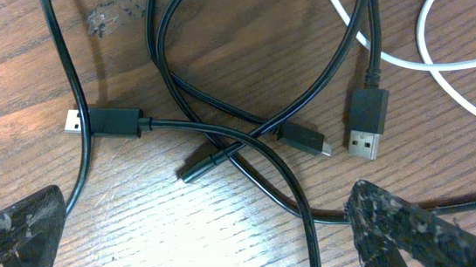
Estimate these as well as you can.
Q1. How far should the hand move laterally to line up with the black USB plug at (370, 98)? Measure in inches.
A1. right 3 inches

Q2. In the gripper's camera frame: up or down to point at the black USB plug at (370, 98)?
A2. up

Q3. find the forward offset of the black USB plug at (370, 98) from the fingertips along the gripper's pointing direction
Measure in inches.
A3. 2 inches

